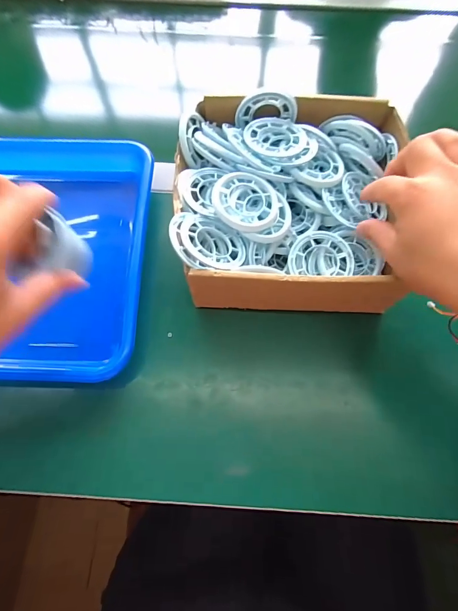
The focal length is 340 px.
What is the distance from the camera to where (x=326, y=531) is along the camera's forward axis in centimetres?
46.0

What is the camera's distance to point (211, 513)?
49.7 centimetres

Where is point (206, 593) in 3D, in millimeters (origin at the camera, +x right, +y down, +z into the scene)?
(-31, 389, 456)

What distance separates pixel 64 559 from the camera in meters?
0.861

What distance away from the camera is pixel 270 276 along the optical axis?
0.852 feet

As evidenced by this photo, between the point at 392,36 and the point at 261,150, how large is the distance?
1668 mm

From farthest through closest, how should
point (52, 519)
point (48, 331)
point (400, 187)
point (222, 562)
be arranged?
point (52, 519), point (222, 562), point (48, 331), point (400, 187)

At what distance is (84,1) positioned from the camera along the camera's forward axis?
52.3 cm

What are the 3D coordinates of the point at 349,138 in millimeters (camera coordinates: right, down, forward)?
(117, -161, 326)

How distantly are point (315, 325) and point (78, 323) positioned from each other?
0.747 ft

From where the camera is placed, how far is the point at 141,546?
45.6 centimetres

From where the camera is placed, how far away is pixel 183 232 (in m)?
0.269

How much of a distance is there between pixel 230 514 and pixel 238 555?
50 mm

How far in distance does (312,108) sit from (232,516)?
21.24 inches

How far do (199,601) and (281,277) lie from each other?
0.465m

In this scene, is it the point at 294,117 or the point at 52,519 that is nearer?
the point at 294,117

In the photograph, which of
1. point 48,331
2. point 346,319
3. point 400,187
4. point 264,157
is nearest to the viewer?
point 400,187

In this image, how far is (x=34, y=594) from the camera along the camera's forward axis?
81.3 centimetres

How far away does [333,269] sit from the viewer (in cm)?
30.7

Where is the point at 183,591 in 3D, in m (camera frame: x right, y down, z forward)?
(-0.061, 0.383, 0.452)

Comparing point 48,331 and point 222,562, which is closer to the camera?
point 48,331

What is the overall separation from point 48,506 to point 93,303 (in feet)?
2.793
